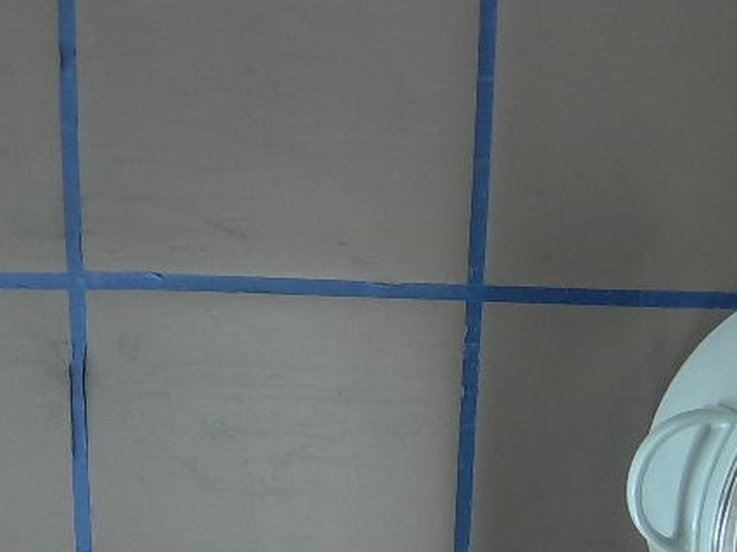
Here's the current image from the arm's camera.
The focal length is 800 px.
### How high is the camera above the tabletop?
47.4 cm

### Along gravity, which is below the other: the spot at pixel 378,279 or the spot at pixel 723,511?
The spot at pixel 378,279

